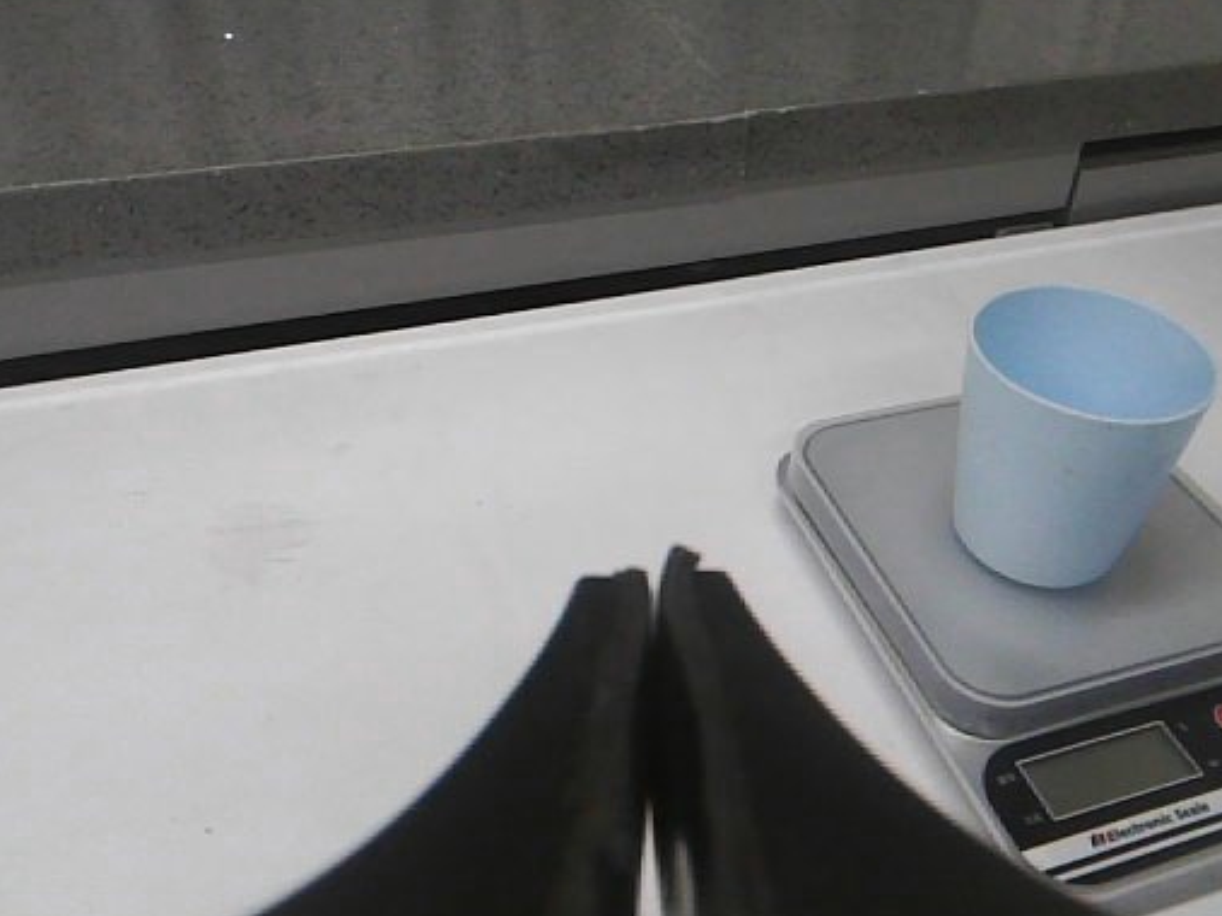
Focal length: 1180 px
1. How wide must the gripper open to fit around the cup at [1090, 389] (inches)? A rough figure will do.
About 3 in, judging by the image.
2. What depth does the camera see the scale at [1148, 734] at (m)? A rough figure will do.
It's 0.38 m away.
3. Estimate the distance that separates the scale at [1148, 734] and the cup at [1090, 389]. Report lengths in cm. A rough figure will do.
About 12 cm.
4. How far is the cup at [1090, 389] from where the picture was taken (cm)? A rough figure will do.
It's about 42 cm away.
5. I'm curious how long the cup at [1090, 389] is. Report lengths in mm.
Around 103 mm long.
